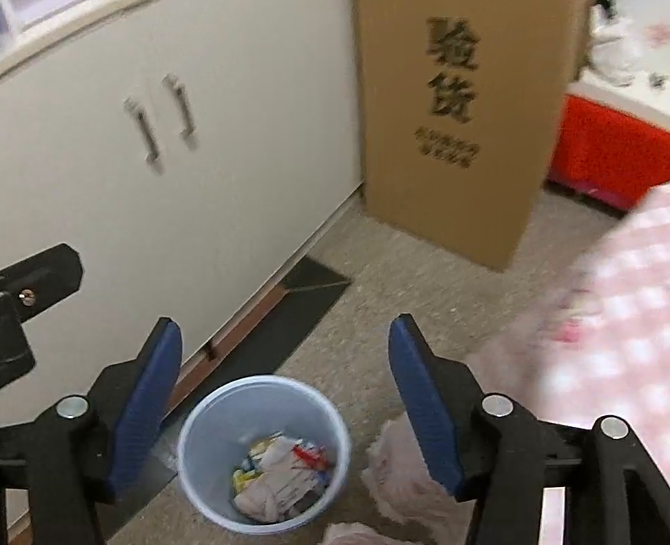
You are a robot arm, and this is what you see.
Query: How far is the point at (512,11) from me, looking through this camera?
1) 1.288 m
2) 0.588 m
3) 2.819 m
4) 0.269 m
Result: 2) 0.588 m
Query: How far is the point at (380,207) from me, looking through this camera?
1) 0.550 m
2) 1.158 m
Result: 2) 1.158 m
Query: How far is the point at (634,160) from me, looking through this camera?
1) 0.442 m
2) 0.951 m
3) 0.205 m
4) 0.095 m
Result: 2) 0.951 m
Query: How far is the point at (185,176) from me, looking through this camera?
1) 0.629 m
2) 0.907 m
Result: 1) 0.629 m
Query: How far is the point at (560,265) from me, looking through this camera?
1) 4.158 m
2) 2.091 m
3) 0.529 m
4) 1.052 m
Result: 4) 1.052 m
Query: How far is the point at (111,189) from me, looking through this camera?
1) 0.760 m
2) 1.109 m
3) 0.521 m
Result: 3) 0.521 m
